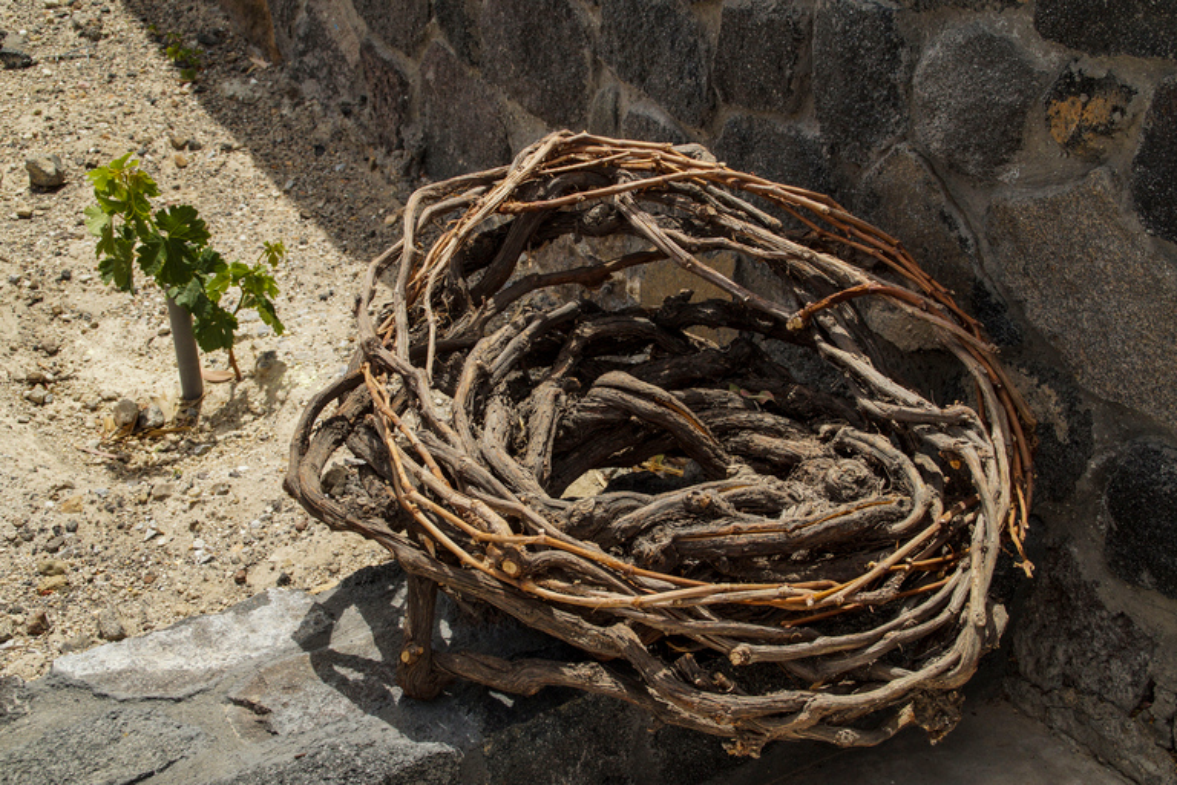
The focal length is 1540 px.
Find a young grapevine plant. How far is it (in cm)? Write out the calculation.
Pixel: (178, 261)
Endpoints: (89, 178), (279, 335)
Apparent span = √((279 − 89)² + (335 − 178)²) = 246 px
True span ≈ 32.0 cm
Depth = focal length × true span / apparent span = 1540 × 32.0 / 246 = 200.3 cm
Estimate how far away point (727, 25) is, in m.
1.727
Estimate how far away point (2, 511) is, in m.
1.845
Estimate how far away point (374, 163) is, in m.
2.543
